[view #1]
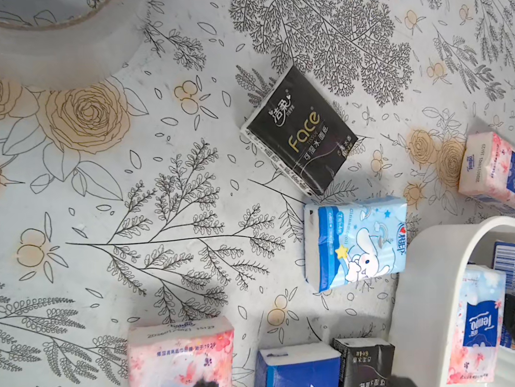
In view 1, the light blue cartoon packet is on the right.
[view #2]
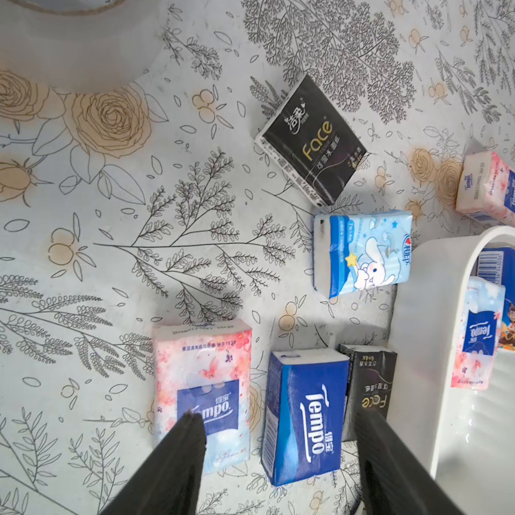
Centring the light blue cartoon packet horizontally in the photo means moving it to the left.
